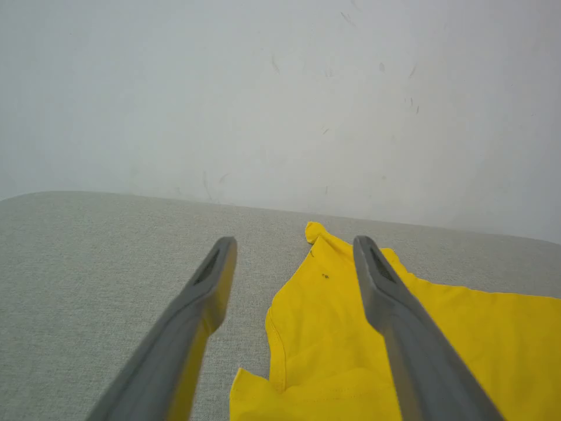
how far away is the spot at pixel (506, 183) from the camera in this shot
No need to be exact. 0.65 m.
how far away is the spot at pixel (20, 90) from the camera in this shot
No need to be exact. 0.54 m.
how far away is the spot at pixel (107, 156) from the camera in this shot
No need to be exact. 0.60 m.
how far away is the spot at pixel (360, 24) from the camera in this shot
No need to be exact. 0.50 m.
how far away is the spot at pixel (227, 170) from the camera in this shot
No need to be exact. 0.62 m.
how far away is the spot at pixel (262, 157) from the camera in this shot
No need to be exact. 0.61 m.
